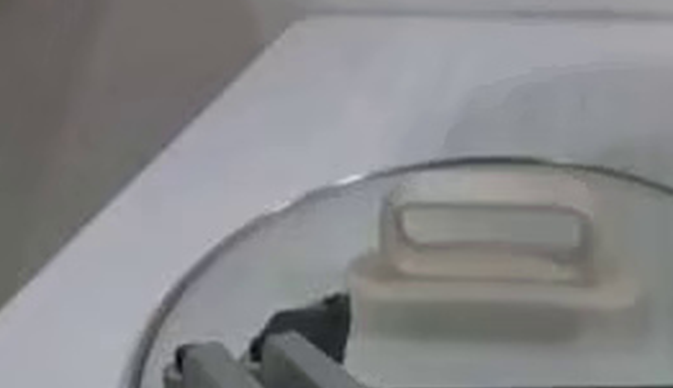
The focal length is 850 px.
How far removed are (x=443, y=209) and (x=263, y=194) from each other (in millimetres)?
178

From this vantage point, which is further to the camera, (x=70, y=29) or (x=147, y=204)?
(x=70, y=29)

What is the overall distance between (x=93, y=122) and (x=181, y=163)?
0.363 metres

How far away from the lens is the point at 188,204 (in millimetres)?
492

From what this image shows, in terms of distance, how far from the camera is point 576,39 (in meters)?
0.655

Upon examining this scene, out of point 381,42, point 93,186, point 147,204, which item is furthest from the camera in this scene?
point 93,186

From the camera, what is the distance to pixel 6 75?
87.0 cm

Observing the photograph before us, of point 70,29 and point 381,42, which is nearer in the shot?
point 381,42

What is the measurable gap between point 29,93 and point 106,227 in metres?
0.445

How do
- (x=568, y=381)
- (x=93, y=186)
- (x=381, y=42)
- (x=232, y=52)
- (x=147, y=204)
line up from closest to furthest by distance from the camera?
(x=568, y=381) → (x=147, y=204) → (x=381, y=42) → (x=232, y=52) → (x=93, y=186)

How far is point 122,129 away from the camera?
2.847 feet

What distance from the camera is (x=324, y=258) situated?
0.428 metres

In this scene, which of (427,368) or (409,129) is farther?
(409,129)

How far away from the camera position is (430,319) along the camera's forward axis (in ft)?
1.154

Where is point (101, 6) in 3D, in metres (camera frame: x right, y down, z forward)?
(-0.212, -0.173, 0.807)

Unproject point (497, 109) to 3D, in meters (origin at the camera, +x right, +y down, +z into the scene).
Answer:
(0.108, -0.057, 0.558)

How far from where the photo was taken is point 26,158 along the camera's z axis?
2.994 ft

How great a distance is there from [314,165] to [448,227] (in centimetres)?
19.0

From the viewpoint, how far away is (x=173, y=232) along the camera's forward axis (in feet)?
1.528

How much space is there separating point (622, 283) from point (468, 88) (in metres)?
0.296

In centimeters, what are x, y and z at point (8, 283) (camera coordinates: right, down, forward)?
(-35.3, 9.5, 100.9)

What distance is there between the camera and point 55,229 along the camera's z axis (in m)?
0.952

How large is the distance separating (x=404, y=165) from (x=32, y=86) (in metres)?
0.502
